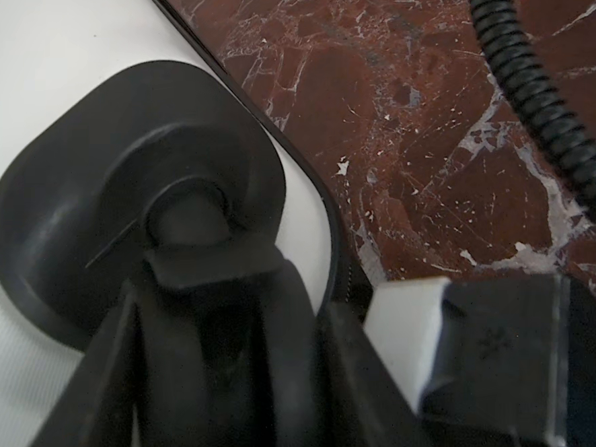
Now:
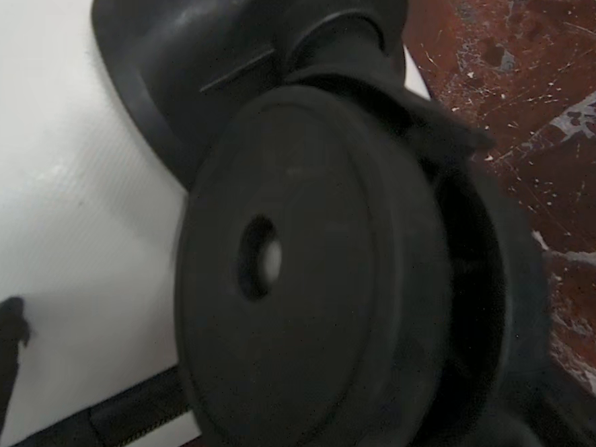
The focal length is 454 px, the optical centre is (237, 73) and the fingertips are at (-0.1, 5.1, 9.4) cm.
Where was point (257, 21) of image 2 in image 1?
[117, 200]
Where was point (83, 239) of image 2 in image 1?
out of view
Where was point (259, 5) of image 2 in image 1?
[112, 191]
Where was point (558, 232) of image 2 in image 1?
[482, 246]
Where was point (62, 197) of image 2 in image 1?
out of view
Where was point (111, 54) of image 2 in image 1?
[0, 266]
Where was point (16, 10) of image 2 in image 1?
out of view
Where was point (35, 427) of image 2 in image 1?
out of view
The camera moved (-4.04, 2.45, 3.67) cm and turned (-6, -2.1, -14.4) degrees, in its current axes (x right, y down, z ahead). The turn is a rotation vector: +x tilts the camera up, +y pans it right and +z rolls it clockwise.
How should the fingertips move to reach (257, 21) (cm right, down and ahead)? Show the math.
Same point in image 1: (117, 200)
Lens distortion: small
With the camera's turn undone = (117, 200) rotated by (6, 2.1, 14.4) degrees = (116, 119)
Parallax in x = 116 − 257 = -141 px
Pixels from centre = 116 − 237 = -121 px
Depth = (focal length × move right − pixels from centre × move ahead) / parallax = (454 × (-4.04) − (-121) × 3.67) / (-141) = (-1834.16 − (-444.07)) / (-141) = -1390.09 / (-141) = 9.9 cm
Right of the camera = (x − centre x) × depth / focal length = (257 − 237) × 9.9 / 454 = 0.4 cm
Down from the camera = (y − centre y) × depth / focal length = (21 − 73) × 9.9 / 454 = -1.1 cm
From the fingertips = (right, down, depth) − fingertips = (0.4, -1.1, 9.9) − (-0.1, 5.1, 9.4) = (0.5, -6.2, 0.5) cm
Would the fingertips close on that exact spot? no
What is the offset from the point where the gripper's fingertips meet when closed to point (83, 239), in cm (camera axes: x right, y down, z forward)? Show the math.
Same point in image 1: out of view, so can't triangulate
Depth by eye ≈ 9.3 cm
Right of the camera ≈ -3.2 cm
Down from the camera ≈ 3.2 cm
From the fingertips = (right, down, depth) − fingertips = (-3.2, 3.2, 9.3) − (-0.1, 5.1, 9.4) = (-3.1, -1.9, -0.1) cm
Would the fingertips close on that exact spot? maybe
